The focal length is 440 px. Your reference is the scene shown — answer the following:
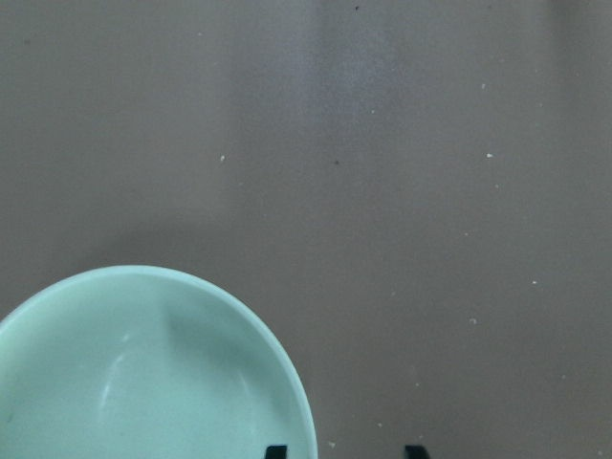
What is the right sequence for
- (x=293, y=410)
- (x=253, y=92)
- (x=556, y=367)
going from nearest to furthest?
(x=293, y=410), (x=556, y=367), (x=253, y=92)

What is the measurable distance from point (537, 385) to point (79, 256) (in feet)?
0.744

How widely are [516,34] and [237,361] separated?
0.213m

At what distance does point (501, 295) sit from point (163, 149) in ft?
0.597

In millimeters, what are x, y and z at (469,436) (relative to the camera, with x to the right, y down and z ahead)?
(72, 93, 196)

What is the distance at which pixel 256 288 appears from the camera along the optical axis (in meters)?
0.214

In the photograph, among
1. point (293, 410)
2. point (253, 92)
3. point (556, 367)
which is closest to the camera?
point (293, 410)

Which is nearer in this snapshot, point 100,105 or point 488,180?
point 488,180

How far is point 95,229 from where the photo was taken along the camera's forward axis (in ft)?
0.738

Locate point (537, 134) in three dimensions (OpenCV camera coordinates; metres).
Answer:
(0.114, -0.046, 0.218)

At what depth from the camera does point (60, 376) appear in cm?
18.7

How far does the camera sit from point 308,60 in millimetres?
233

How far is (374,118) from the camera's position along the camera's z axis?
225mm

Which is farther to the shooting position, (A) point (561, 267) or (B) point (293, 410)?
(A) point (561, 267)

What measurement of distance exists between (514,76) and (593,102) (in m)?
0.040

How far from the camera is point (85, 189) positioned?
0.750ft

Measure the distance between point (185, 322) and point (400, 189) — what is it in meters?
0.117

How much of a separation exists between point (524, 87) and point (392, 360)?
5.93 inches

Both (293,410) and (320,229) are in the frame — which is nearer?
(293,410)

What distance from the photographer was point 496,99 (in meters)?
0.222

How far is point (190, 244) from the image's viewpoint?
0.220 m

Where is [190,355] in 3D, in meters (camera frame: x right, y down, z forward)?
(-0.053, 0.058, 0.201)

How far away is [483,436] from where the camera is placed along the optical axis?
0.196 meters
